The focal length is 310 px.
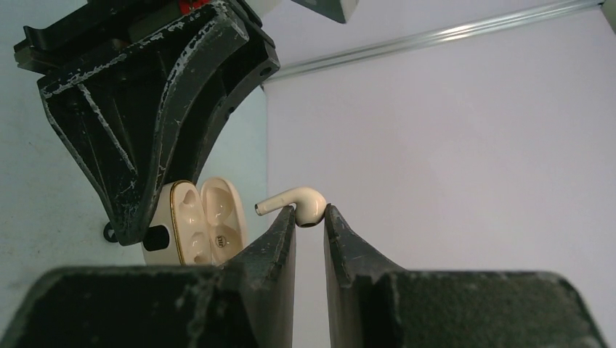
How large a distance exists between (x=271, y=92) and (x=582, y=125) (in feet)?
2.655

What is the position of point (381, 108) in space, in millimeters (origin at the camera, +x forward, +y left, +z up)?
(863, -196, 183)

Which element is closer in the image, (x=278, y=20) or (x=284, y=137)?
(x=278, y=20)

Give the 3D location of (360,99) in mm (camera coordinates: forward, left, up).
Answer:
(893, -143, 214)

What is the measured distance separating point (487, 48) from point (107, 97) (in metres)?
0.927

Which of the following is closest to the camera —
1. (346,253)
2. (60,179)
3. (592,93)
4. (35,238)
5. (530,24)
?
(346,253)

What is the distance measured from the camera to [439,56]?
2.817 feet

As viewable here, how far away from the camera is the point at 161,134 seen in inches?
5.46

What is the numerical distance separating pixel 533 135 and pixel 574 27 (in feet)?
1.026

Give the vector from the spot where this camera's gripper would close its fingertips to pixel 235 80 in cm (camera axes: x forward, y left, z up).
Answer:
(1.7, 3.9, 6.8)

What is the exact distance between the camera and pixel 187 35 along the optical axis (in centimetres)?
12.6

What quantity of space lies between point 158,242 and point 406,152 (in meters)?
0.724

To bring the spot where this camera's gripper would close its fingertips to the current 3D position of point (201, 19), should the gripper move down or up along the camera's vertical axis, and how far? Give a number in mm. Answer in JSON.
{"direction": "up", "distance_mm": 78}

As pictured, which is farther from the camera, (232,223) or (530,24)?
(530,24)

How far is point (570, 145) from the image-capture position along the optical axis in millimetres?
678

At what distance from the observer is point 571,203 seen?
2.109 feet

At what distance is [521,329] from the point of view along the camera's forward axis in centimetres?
3.0

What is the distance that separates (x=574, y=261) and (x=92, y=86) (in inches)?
31.93

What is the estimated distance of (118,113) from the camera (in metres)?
0.146

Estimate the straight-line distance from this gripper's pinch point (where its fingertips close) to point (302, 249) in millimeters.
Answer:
673

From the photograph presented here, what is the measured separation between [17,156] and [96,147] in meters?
0.215

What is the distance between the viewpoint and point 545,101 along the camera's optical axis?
726 millimetres

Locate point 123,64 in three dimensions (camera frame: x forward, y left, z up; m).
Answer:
(0.133, 0.081, 0.048)

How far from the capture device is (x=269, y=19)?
2.731ft

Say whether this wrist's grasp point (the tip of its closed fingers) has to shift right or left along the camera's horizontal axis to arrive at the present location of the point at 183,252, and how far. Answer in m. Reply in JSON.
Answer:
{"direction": "left", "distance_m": 0.060}

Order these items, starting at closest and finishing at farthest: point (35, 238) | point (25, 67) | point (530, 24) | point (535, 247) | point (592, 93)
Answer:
point (25, 67)
point (35, 238)
point (535, 247)
point (592, 93)
point (530, 24)

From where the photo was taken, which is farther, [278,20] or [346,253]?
[278,20]
